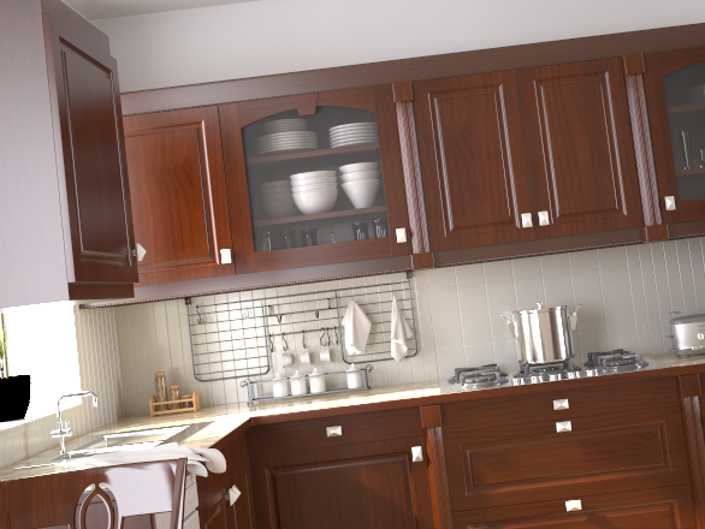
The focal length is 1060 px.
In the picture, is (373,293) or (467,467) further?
(373,293)

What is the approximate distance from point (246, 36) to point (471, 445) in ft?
6.27

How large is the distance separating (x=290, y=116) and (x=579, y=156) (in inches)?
42.0

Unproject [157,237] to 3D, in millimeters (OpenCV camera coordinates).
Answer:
(-710, -101, 3933)

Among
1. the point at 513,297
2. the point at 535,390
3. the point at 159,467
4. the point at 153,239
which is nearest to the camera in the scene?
the point at 159,467

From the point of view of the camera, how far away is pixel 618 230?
3.82 m

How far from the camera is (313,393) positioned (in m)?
4.20

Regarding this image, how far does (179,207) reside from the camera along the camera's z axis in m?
3.93

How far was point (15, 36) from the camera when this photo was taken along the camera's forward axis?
2596 mm

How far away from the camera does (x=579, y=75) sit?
12.6ft

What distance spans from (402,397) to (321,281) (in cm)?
72

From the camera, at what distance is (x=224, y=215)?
3.92 meters

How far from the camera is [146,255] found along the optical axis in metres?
3.94

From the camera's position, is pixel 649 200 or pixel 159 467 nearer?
pixel 159 467

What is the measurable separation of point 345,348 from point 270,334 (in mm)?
309

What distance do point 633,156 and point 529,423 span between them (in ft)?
3.39

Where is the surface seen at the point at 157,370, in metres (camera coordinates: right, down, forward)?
(-0.79, 0.43, 4.39)

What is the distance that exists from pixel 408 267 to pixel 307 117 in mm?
665

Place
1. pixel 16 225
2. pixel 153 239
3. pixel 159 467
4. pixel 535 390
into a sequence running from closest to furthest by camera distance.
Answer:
pixel 159 467 → pixel 16 225 → pixel 535 390 → pixel 153 239

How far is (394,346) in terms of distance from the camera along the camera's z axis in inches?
167

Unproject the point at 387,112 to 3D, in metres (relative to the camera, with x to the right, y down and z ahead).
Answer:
(0.13, -0.56, 3.88)

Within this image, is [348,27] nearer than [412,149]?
No

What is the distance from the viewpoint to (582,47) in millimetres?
3843
